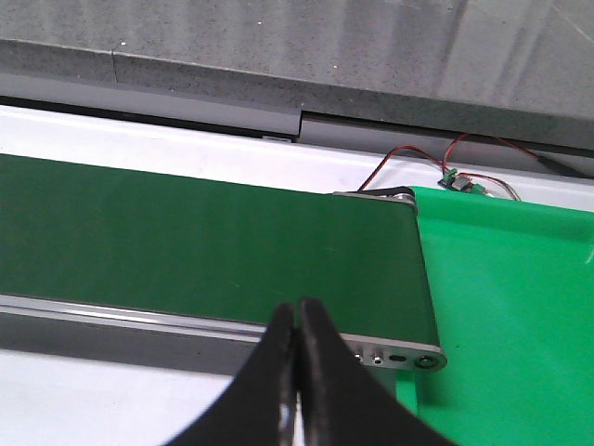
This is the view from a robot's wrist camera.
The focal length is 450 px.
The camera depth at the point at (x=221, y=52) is 0.55 metres.
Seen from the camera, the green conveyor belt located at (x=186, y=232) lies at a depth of 0.36 metres.
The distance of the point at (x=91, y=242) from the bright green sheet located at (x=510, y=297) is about 0.36 metres.
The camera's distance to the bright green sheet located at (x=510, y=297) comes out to 0.42 metres.
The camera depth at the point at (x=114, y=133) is 0.56 metres.
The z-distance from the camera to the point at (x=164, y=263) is 0.34 metres.
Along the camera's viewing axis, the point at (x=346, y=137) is 0.57 metres out.
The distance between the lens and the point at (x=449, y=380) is 0.36 metres.
